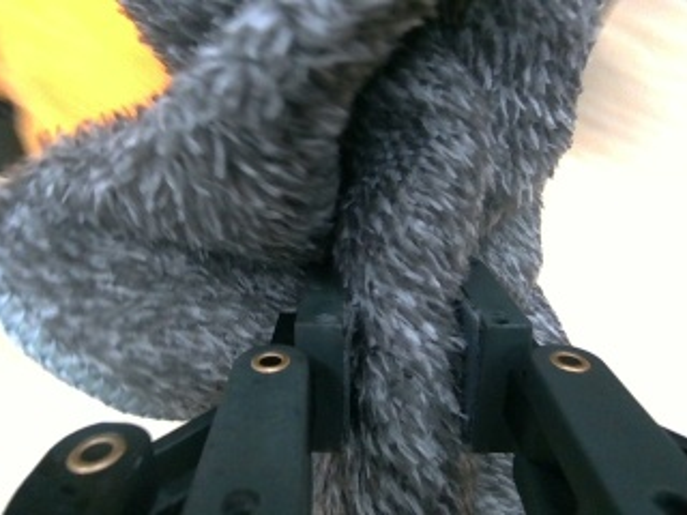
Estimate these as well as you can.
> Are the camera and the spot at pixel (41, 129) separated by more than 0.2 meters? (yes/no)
No
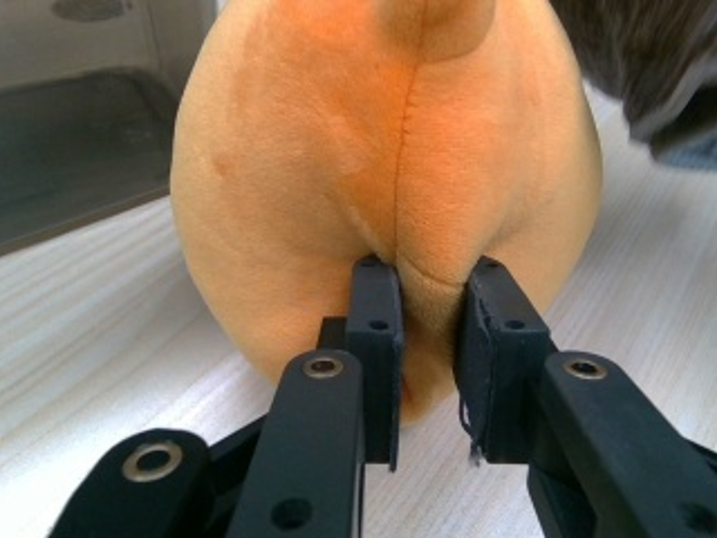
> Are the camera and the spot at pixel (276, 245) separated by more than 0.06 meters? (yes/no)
Yes
